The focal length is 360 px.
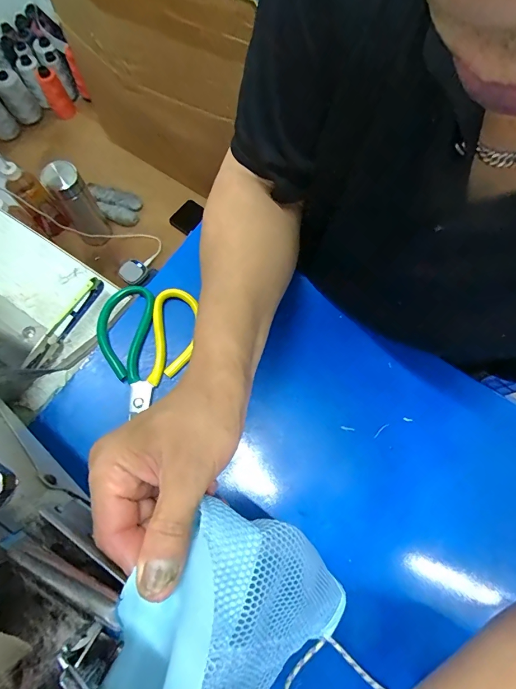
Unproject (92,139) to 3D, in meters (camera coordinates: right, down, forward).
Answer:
(-0.492, -0.607, 1.080)

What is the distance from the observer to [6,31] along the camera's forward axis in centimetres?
80.2

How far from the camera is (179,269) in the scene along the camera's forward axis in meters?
0.41

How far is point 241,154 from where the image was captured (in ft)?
1.06

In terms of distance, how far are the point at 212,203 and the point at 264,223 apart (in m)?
0.05

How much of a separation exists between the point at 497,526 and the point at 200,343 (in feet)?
1.27

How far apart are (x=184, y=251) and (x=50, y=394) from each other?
212mm

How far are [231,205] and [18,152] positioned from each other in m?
0.94

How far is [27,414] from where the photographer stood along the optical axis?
379 mm

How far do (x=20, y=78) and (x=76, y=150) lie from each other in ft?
0.76

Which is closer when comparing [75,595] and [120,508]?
[75,595]

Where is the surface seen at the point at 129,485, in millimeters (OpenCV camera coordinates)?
(-70, 77, 199)

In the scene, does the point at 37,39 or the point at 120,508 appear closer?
the point at 120,508

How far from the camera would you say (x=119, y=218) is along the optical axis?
901mm

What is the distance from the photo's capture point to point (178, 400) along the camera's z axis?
21.6 cm

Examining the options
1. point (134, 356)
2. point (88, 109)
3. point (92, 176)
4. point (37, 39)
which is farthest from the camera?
point (92, 176)

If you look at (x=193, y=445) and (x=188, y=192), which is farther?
(x=188, y=192)

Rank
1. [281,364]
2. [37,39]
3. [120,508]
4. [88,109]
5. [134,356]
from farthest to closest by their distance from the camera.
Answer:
[88,109]
[37,39]
[281,364]
[134,356]
[120,508]

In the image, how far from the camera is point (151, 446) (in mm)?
199

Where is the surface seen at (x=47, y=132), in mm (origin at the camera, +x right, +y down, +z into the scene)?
(-543, -547, 941)

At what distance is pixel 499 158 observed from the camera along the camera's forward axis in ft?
0.63

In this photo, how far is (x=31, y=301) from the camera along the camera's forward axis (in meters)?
0.42

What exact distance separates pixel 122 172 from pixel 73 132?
0.821 ft
